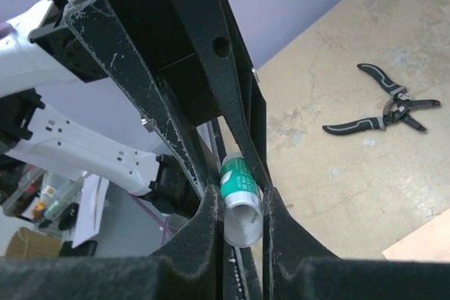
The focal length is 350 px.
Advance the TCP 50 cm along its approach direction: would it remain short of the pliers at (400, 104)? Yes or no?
no

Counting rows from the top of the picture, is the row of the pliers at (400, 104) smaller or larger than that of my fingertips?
smaller

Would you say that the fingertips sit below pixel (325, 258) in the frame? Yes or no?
no

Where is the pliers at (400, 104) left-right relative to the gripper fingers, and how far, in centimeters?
right: 22.4 cm

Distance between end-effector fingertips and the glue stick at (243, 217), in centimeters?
approximately 2.4 cm

